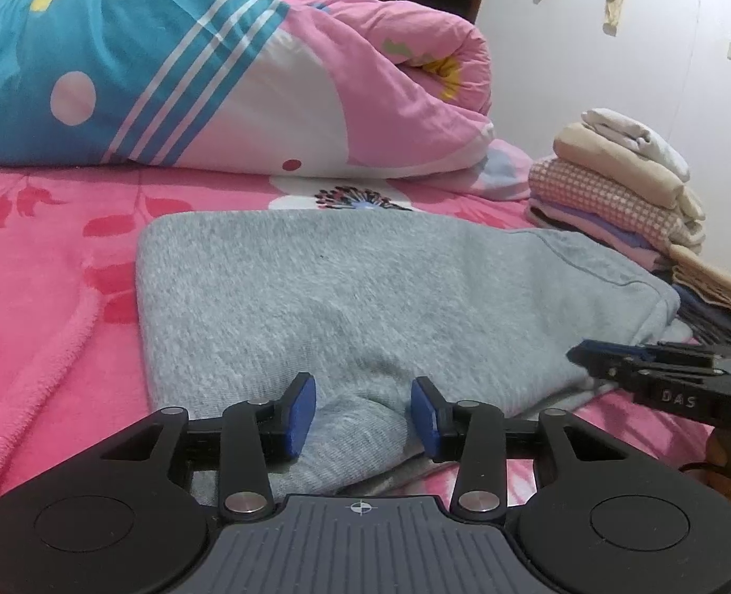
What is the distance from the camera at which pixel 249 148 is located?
1.305ft

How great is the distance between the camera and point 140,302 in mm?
176

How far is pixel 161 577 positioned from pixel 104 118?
419 millimetres

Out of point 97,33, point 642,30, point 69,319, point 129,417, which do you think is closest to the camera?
point 129,417

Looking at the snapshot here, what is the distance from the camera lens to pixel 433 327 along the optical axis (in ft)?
0.712

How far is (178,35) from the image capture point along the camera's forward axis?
0.960ft

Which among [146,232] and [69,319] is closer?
[69,319]

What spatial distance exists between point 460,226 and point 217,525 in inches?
13.74

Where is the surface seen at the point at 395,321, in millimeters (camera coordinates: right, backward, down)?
(16, -213, 13)

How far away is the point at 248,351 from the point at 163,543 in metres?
0.118

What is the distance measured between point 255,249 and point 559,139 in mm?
574

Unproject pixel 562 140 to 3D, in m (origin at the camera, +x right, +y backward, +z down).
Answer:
(0.335, -0.574, -0.266)

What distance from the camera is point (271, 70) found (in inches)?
13.51

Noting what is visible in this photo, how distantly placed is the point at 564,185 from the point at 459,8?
83.16 inches

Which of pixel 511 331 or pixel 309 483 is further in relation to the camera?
pixel 511 331

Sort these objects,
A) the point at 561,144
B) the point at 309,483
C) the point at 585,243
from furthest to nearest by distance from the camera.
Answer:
the point at 561,144 → the point at 585,243 → the point at 309,483

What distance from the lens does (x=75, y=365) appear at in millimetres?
142

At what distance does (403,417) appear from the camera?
148mm

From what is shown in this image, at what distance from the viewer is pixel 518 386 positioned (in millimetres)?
189

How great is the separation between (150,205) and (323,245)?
0.180 meters

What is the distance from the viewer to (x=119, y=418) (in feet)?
0.428

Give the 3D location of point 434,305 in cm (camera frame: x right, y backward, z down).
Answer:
(4.2, -23.8, 0.5)

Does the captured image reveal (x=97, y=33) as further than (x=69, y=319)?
Yes
